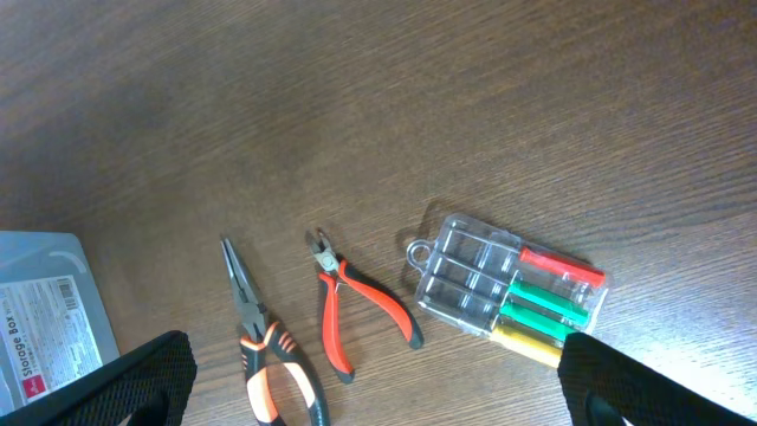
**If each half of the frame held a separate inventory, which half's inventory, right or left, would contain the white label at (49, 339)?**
left

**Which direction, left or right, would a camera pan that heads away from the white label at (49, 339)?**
right

